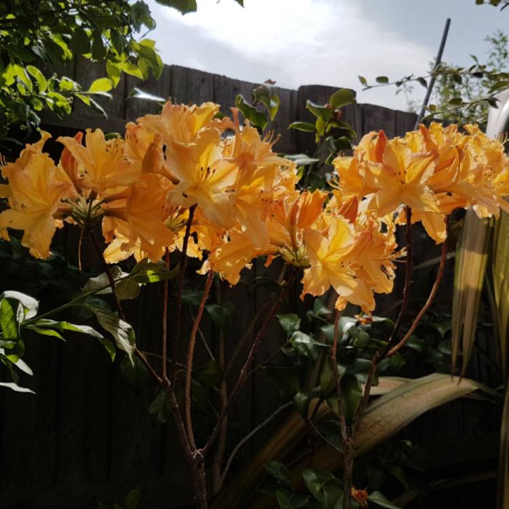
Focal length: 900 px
Give the 3D distance separating the surface at (486,247) and the orange azalea flower seen at (203,179). Measure in m.
Around 0.579 meters.
Give the 3D distance separating the thin branch seen at (249,360) and the surface at (426,189). Measure in m.
Around 0.225 meters.
Give the 3D distance separating the green leaf seen at (467,285) and the surface at (47,274). Measure in m.
Around 0.593 meters.
What depth does the camera see the green leaf seen at (467,285) at? Measure in m.
Roughly 1.204 meters from the viewpoint.
At what distance from the camera does the thin branch seen at (249,360) appear? Measure in m.
0.820 meters or so.
Tell me if the surface at (486,247) is nearer to the camera than 0.7 meters. Reply YES or NO.
NO.
How far away does the orange azalea flower seen at (203,179) sit from the point where this was shot? Measure in m.
I'd estimate 0.761 meters.
Could you estimate how far the surface at (47,274) is from the camera? Measure in m.
It's roughly 1.294 meters from the lens.
